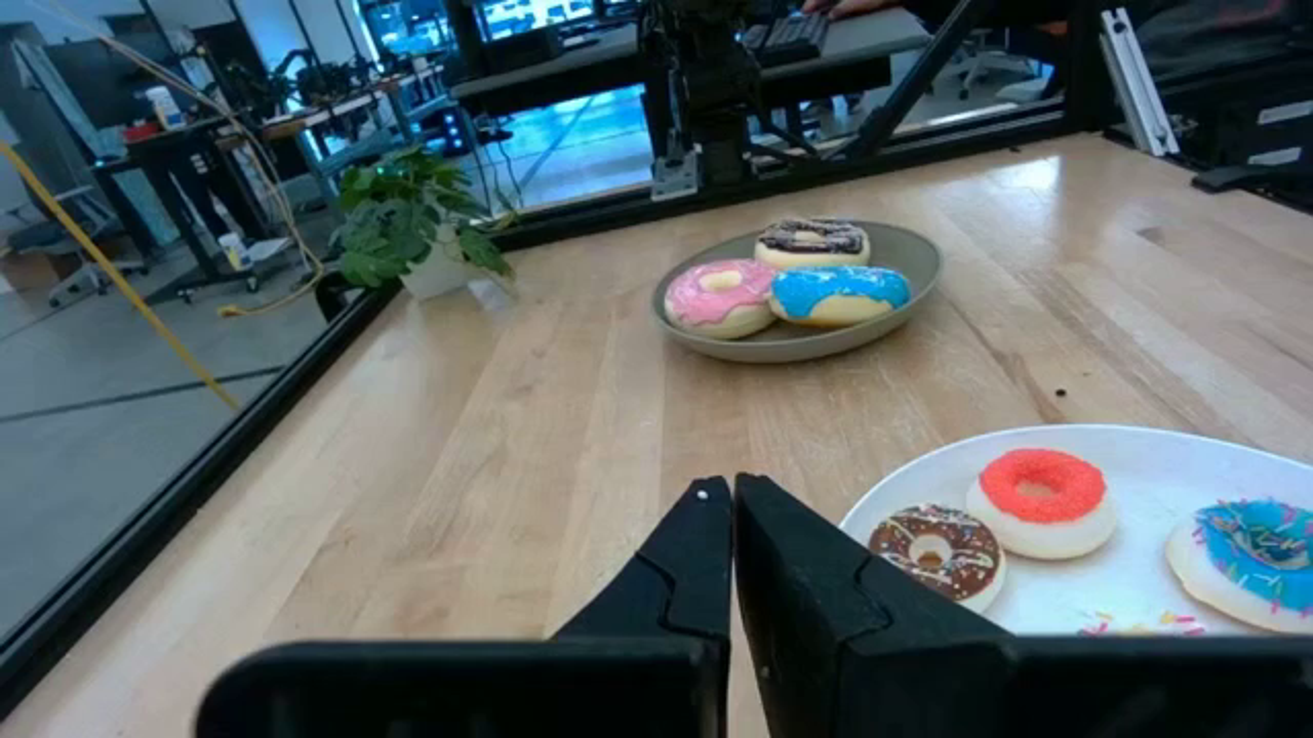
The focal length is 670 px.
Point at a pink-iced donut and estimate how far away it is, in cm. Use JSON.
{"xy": [719, 296], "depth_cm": 42.8}
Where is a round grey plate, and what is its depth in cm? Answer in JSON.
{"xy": [790, 341], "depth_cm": 38.2}
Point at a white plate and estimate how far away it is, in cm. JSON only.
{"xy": [1174, 472], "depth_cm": 25.3}
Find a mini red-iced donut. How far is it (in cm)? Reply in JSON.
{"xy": [1037, 495], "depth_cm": 24.8}
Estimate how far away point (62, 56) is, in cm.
327.6
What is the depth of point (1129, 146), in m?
0.591
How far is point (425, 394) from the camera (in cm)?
48.0
